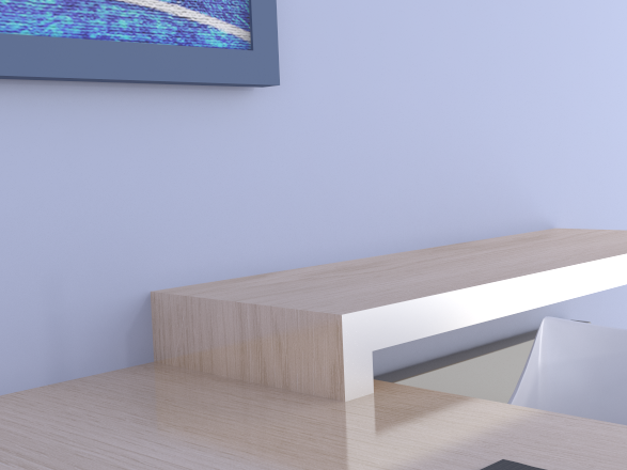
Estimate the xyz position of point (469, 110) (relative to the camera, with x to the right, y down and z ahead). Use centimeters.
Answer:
(38, -30, 226)

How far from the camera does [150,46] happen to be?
154cm

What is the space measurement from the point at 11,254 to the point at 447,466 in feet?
2.56

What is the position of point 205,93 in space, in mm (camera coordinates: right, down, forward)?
(-194, -255, 1713)

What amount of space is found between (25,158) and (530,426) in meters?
0.86

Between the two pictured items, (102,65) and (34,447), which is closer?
(34,447)

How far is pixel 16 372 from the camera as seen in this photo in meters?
1.48

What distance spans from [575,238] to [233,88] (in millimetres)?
945

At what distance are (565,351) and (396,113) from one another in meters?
0.78

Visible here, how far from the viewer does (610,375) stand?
1.44 meters

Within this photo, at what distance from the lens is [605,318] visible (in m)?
2.74

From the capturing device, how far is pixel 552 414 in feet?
3.96

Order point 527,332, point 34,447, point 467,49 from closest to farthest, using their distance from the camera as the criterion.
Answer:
point 34,447
point 467,49
point 527,332

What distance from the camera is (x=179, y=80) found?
5.21ft

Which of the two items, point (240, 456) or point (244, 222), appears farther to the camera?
point (244, 222)

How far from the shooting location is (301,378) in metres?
1.39

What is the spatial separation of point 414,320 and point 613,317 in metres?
1.54

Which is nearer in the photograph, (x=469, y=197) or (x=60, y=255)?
(x=60, y=255)

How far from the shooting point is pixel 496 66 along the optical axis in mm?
2327

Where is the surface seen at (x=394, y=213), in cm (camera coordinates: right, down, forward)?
(18, -5, 208)

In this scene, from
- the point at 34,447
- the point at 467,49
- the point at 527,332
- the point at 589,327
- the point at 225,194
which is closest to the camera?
the point at 34,447

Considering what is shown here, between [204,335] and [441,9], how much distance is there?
104cm

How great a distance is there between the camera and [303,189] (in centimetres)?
189
